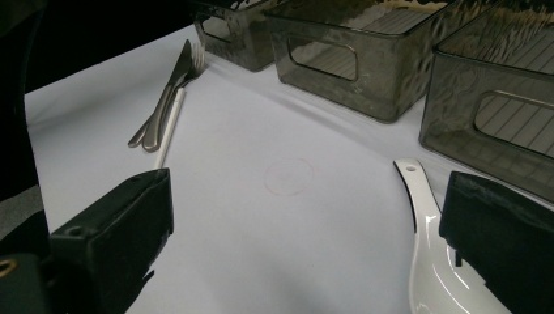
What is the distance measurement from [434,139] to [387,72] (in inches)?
2.37

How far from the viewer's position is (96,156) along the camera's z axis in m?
0.300

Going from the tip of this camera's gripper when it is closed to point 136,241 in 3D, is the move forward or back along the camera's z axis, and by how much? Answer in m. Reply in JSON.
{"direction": "back", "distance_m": 0.046}

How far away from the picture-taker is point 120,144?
306mm

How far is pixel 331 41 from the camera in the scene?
23.5 centimetres

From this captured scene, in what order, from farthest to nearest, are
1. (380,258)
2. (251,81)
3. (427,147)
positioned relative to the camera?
(251,81) > (427,147) > (380,258)

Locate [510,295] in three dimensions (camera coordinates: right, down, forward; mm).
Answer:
(55, 32, 66)

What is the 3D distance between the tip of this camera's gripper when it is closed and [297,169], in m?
0.116

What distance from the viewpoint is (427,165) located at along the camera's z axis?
204 millimetres

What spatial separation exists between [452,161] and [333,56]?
0.664 feet

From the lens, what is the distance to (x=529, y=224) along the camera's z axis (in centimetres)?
6.1

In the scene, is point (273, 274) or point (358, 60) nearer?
point (273, 274)

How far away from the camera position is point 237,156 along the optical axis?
254 millimetres

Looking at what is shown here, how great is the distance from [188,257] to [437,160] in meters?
0.188

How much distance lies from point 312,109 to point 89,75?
1.370 feet

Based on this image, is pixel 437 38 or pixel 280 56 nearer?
pixel 437 38

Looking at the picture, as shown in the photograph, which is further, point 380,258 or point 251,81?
point 251,81

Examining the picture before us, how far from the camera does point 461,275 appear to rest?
0.484 feet

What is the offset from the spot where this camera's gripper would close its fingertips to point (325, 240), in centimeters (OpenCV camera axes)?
(2.2, 4.6, 6.7)

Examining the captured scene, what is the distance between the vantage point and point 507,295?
6.7 centimetres

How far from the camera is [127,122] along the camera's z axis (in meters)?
0.337

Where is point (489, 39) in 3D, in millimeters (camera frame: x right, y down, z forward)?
(169, -93, 224)

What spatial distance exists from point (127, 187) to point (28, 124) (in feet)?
1.464

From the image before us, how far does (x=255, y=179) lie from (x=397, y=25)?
0.308 m

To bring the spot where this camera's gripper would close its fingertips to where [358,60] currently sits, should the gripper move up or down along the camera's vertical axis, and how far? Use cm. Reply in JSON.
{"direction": "up", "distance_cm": 8.4}

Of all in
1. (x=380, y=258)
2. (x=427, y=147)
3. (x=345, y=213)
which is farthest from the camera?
(x=427, y=147)

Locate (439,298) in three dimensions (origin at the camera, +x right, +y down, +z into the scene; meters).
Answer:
(0.082, 0.072, 0.142)
